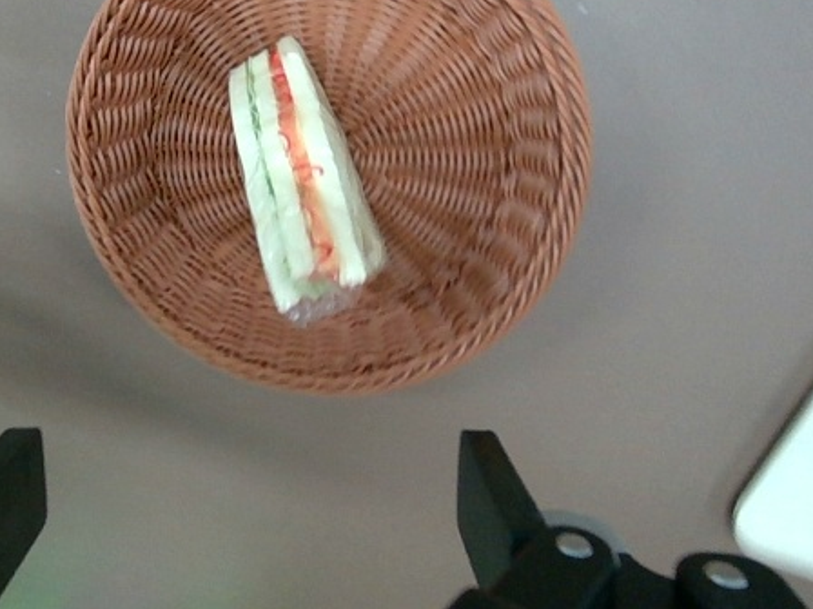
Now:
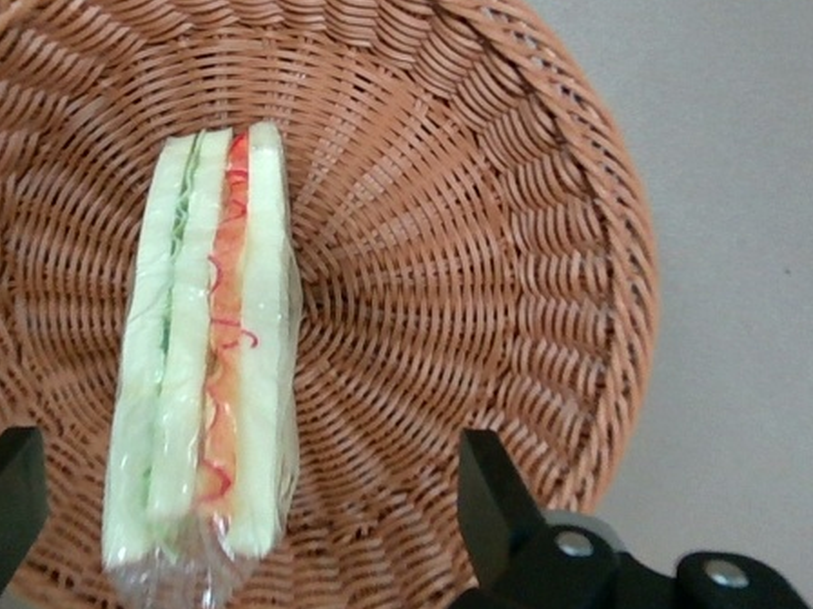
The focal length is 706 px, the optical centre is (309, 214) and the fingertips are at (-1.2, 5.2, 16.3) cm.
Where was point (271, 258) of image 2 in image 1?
[315, 119]
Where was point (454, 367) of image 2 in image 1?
[471, 153]
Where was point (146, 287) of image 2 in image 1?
[249, 163]
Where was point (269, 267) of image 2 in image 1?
[316, 125]
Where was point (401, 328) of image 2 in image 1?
[426, 139]
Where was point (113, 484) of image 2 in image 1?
[268, 269]
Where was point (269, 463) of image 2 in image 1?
[349, 232]
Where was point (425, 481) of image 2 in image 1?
[481, 234]
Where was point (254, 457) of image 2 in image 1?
[340, 231]
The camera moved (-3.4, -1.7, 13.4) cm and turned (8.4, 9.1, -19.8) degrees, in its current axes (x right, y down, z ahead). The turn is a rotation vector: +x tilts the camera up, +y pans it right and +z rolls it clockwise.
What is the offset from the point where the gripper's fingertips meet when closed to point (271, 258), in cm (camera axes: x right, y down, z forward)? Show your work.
Match in image 1: (315, 119)
Lens distortion: small
Without the rotation = (315, 119) rotated by (-8.4, -9.1, 19.8) degrees = (219, 209)
Parallax in x = 219 - 271 = -52 px
Pixels from centre = 219 - 309 = -90 px
Depth = (focal length · move right - pixels from centre · move ahead) / parallax = (706 · (-3.4) - (-90) · 13.4) / (-52) = (-2400.4 - (-1206)) / (-52) = -1194.4 / (-52) = 23.0 cm
Right of the camera = (x - centre x) · depth / focal length = (271 - 309) · 23.0 / 706 = -1.2 cm
Down from the camera = (y - centre y) · depth / focal length = (258 - 214) · 23.0 / 706 = 1.4 cm
From the fingertips = (right, down, depth) - fingertips = (-1.2, 1.4, 23.0) - (-1.2, 5.2, 16.3) = (0.0, -3.8, 6.7) cm
Would closing now pinch that exact spot? no
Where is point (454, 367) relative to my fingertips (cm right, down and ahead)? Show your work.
Match in image 1: (471, 153)
Lens distortion: small
Without the rotation = (471, 153) rotated by (-8.4, -9.1, 19.8) degrees = (352, 293)
Parallax in x = 352 - 454 = -102 px
Pixels from centre = 352 - 309 = 43 px
Depth = (focal length · move right - pixels from centre · move ahead) / parallax = (706 · (-3.4) - 43 · 13.4) / (-102) = (-2400.4 - 576.2) / (-102) = -2976.6 / (-102) = 29.2 cm
Right of the camera = (x - centre x) · depth / focal length = (454 - 309) · 29.2 / 706 = 6.0 cm
Down from the camera = (y - centre y) · depth / focal length = (367 - 214) · 29.2 / 706 = 6.3 cm
From the fingertips = (right, down, depth) - fingertips = (6.0, 6.3, 29.2) - (-1.2, 5.2, 16.3) = (7.2, 1.1, 12.9) cm
Would closing now pinch that exact spot? no
